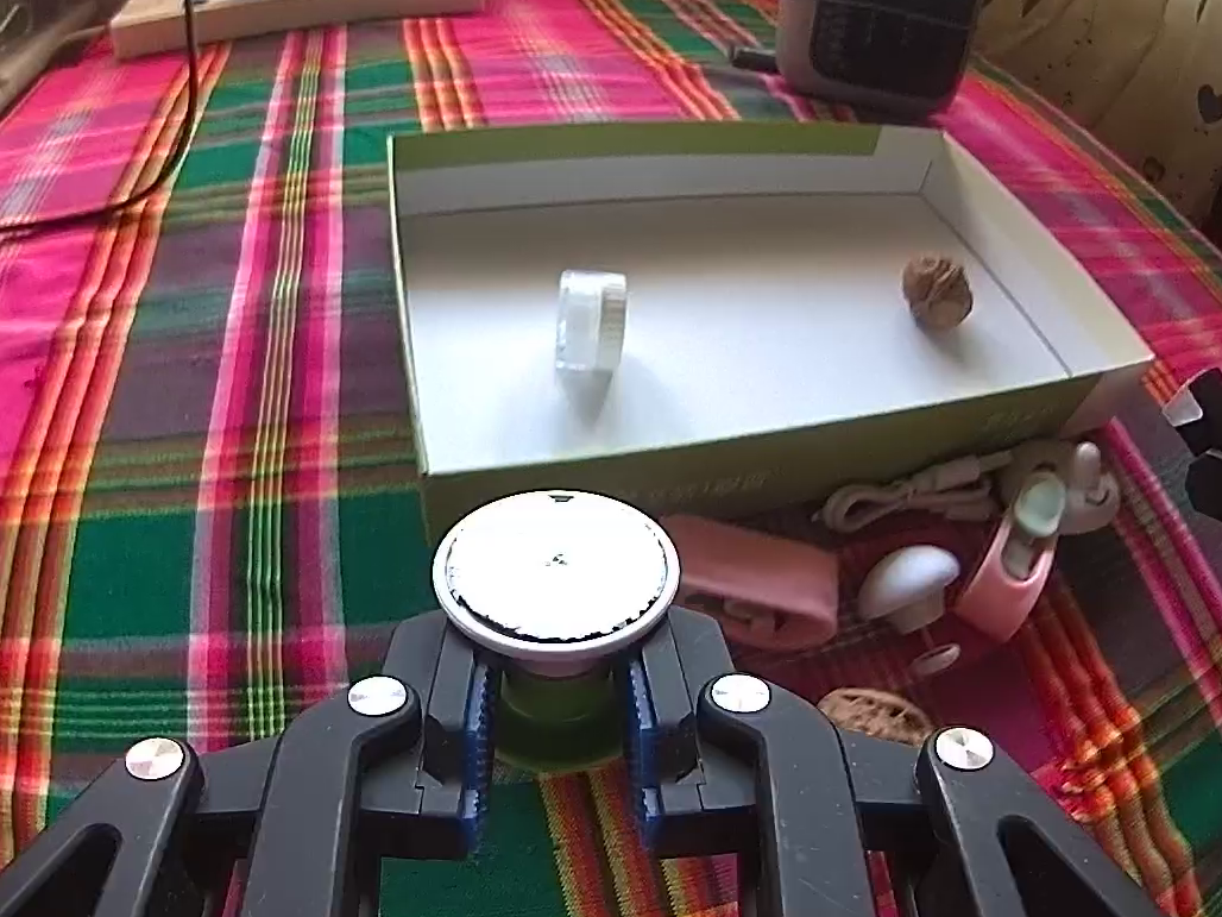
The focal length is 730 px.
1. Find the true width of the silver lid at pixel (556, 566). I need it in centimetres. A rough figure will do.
about 3 centimetres
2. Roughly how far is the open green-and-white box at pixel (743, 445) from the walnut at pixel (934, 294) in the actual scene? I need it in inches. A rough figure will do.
about 5 inches
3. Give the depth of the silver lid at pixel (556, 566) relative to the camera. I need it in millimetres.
about 98 millimetres
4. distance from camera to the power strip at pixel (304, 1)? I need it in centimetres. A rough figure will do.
about 41 centimetres
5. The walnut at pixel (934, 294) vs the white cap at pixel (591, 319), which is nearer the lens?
the white cap
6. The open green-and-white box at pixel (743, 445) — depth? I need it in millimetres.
about 155 millimetres
